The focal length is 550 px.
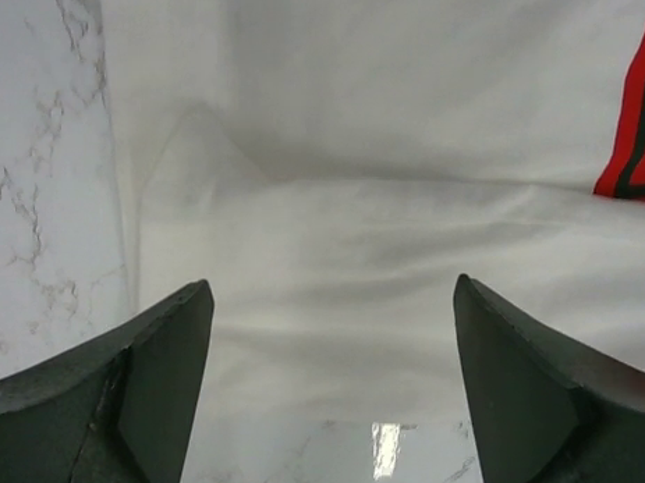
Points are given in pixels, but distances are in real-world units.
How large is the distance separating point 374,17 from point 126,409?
183 millimetres

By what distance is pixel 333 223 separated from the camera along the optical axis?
25.6cm

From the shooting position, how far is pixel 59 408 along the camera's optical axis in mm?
70

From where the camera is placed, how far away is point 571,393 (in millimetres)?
75

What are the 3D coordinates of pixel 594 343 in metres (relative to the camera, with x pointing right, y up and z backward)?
(0.151, -0.056, -0.299)

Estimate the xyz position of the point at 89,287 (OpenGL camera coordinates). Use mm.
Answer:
(-110, -22, -261)

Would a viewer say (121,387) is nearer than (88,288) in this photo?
Yes

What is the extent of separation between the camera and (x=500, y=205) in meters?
0.256

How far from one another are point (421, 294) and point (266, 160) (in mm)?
104

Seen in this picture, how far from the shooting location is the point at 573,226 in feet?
0.863

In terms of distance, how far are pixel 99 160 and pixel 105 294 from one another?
67 millimetres

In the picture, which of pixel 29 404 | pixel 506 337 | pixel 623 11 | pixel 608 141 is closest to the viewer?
pixel 29 404

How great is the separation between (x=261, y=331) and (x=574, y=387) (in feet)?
0.707

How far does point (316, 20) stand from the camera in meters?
0.217

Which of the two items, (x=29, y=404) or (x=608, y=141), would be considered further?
(x=608, y=141)

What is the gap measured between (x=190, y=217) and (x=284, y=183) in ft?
0.151

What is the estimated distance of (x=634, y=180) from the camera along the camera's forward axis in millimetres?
256

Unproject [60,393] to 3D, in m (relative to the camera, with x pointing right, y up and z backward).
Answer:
(-0.036, -0.021, -0.076)

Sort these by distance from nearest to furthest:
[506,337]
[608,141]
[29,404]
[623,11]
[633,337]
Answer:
[29,404], [506,337], [623,11], [608,141], [633,337]

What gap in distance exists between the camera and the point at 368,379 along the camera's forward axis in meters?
0.298

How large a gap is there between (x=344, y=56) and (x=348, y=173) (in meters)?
0.051

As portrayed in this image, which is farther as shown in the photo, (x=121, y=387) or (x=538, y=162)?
(x=538, y=162)

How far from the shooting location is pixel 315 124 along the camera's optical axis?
0.235 meters
